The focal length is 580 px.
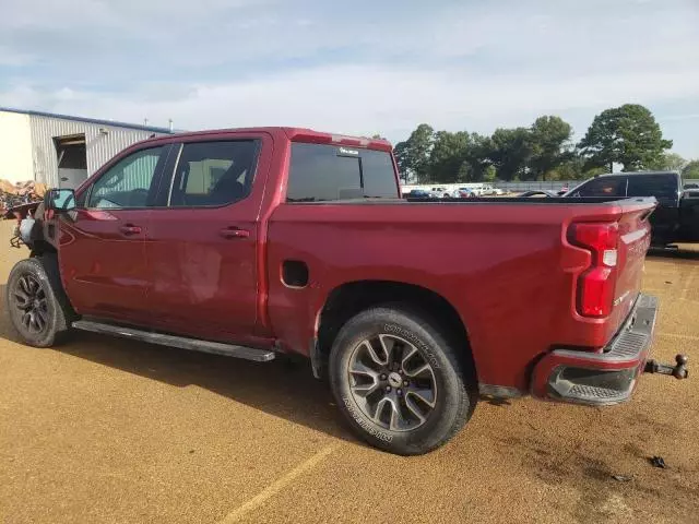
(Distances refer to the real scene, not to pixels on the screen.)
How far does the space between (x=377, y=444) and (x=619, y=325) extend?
152cm

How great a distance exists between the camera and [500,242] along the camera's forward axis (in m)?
2.90

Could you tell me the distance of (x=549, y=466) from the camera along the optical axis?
3.21 meters

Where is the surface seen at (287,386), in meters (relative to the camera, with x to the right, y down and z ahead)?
(-0.47, 0.96, 4.45)

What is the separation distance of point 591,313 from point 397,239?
106 cm

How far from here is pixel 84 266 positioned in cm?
482

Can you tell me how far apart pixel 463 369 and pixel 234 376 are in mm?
2167

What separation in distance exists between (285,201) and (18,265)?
10.6 ft

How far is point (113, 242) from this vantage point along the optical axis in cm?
456

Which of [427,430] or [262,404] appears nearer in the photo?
[427,430]

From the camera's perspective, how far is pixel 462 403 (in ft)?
10.4

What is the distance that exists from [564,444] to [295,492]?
1.65 m

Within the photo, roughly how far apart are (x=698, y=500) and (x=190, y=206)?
3497 millimetres

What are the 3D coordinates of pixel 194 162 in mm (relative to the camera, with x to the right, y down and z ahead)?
(-1150, -743, 4320)

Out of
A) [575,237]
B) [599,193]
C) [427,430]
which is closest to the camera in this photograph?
[575,237]

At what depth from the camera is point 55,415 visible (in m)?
3.88

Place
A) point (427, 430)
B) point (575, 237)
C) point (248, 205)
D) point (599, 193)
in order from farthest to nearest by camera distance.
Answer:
point (599, 193) → point (248, 205) → point (427, 430) → point (575, 237)

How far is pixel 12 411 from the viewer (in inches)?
156

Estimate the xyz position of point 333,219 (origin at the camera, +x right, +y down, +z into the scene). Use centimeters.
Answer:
(-9, -25, 341)

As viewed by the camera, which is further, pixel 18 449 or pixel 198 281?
pixel 198 281

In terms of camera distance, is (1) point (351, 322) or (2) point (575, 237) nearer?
(2) point (575, 237)

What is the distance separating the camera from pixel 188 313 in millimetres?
4191

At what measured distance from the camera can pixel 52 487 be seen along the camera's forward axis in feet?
9.79
